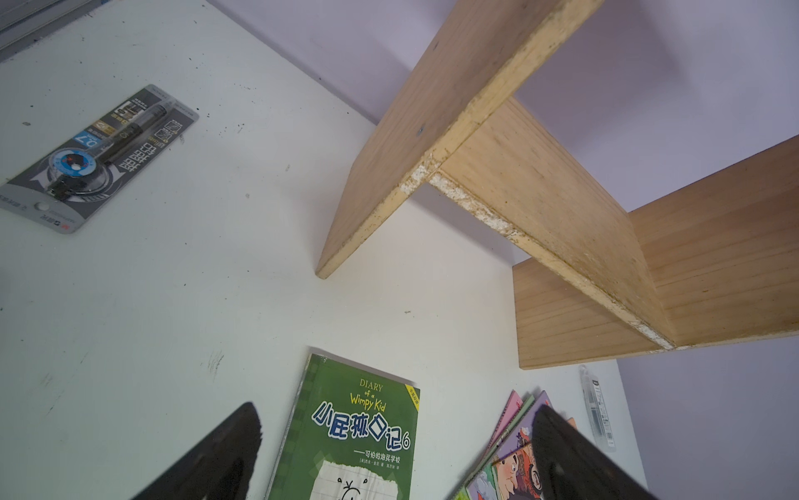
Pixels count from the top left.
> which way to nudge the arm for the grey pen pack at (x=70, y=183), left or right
left
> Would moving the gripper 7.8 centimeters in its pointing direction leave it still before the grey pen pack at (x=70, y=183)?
yes
